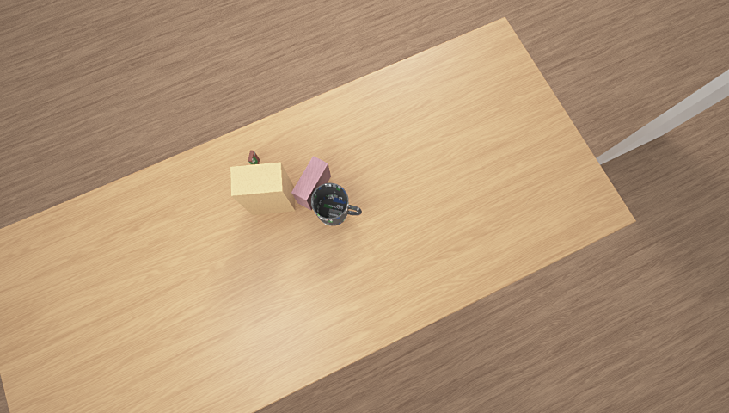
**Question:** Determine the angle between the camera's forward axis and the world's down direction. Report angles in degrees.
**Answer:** 14

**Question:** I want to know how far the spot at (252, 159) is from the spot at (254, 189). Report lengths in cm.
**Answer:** 16.5

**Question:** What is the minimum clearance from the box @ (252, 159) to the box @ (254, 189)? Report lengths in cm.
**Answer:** 5.2

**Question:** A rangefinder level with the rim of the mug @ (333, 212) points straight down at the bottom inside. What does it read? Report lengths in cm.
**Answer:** 9.6

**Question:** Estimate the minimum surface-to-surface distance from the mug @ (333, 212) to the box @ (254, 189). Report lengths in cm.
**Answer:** 5.0

